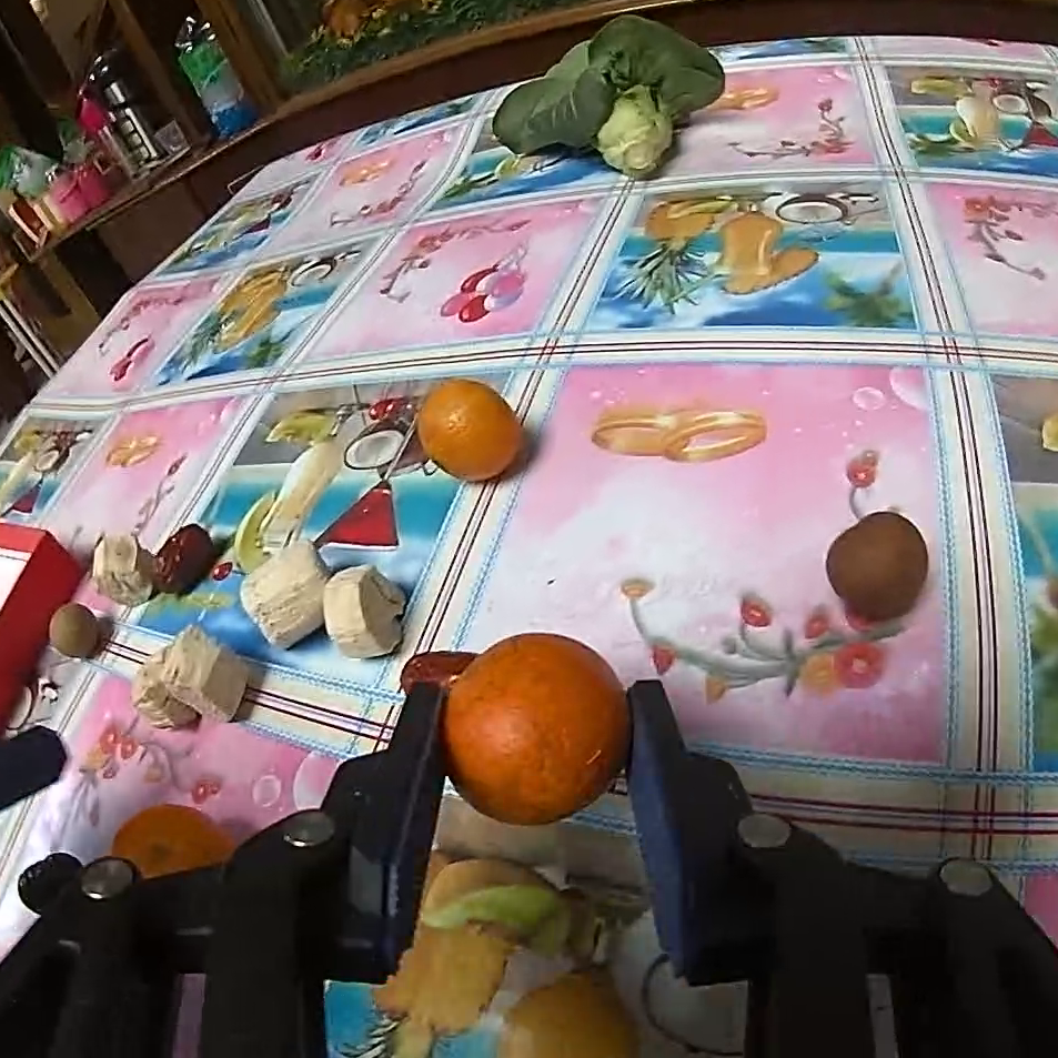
Q: Right or left? Which way must the brown round fruit at (x=874, y=557) be moved for it to appear horizontally centred in the photo?
(a) right
(b) left
A: (b) left
Q: I need the brown round fruit at (x=874, y=557) at the orange at (x=535, y=728). Do I move it left or right in the picture?
(a) right
(b) left
A: (b) left
Q: Against the orange at (x=535, y=728), is the brown round fruit at (x=874, y=557) down or up in the picture?
(a) down
(b) up
A: (b) up
Q: Is the orange at (x=535, y=728) too wide for the fingers, given they open to 5.7 centimetres?
(a) No
(b) Yes
A: (a) No
